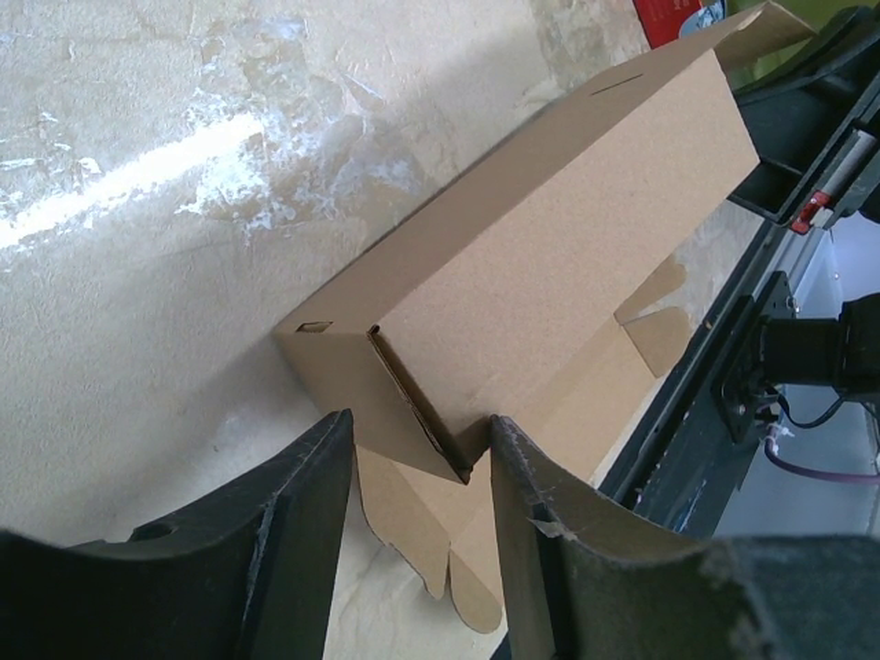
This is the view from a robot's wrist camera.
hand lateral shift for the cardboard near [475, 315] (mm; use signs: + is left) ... -15
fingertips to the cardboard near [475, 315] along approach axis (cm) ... 2.0
